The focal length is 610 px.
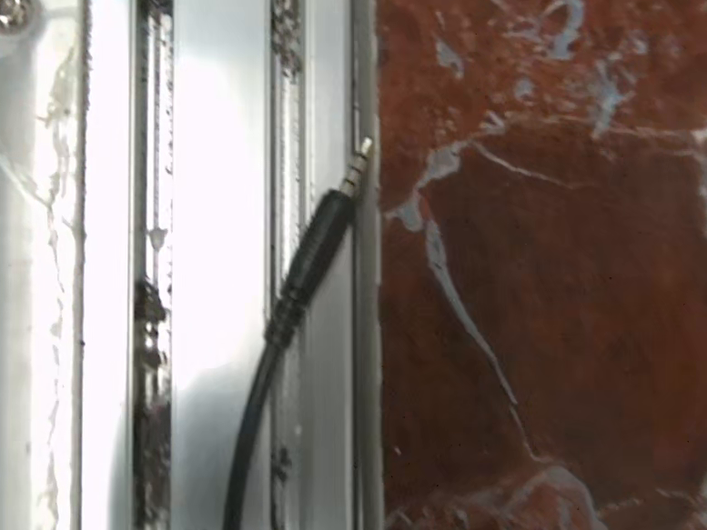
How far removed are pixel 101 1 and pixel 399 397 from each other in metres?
0.11

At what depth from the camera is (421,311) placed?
148 millimetres

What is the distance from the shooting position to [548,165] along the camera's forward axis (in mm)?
154

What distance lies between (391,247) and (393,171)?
0.02 metres

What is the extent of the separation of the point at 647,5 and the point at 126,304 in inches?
5.67

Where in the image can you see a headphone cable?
(233, 514)

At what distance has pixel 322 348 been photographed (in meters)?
0.14

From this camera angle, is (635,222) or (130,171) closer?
(130,171)

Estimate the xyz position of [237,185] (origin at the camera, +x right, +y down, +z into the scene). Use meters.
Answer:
(-0.027, -0.017, 0.137)

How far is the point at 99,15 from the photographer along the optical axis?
12.6 cm

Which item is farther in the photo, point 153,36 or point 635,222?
point 635,222

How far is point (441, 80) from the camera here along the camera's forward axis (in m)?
0.15

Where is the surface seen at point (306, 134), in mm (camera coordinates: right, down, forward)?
(-12, -29, 140)

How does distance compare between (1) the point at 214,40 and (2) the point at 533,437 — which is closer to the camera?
(1) the point at 214,40

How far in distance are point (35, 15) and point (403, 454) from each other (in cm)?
12.3

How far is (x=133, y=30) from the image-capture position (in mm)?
128

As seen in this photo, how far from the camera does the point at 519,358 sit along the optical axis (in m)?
0.15

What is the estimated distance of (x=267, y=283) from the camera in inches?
5.48
